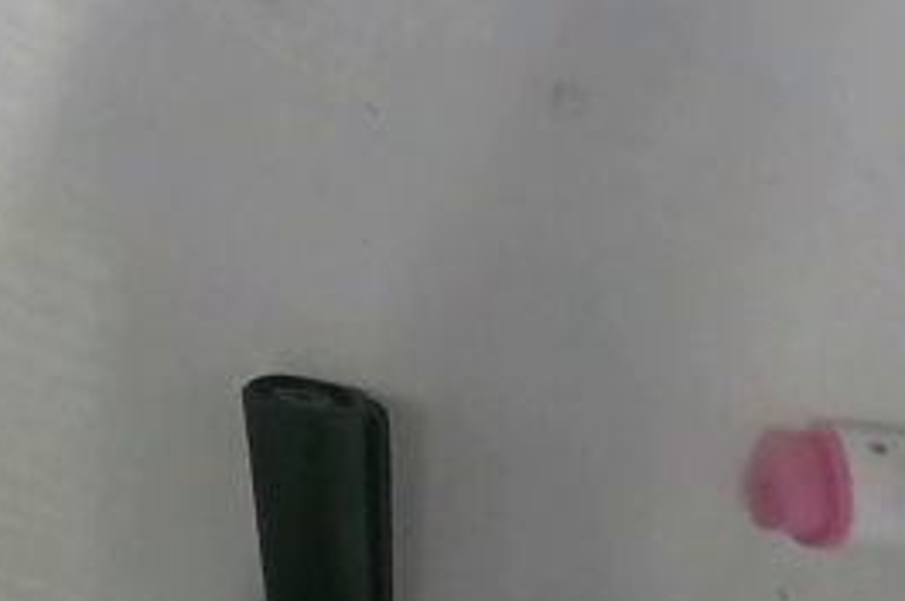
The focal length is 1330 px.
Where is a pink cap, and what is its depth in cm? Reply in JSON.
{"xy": [800, 469], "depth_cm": 13.6}
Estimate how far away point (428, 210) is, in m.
0.130
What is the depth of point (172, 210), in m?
0.129
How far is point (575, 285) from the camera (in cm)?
13.3
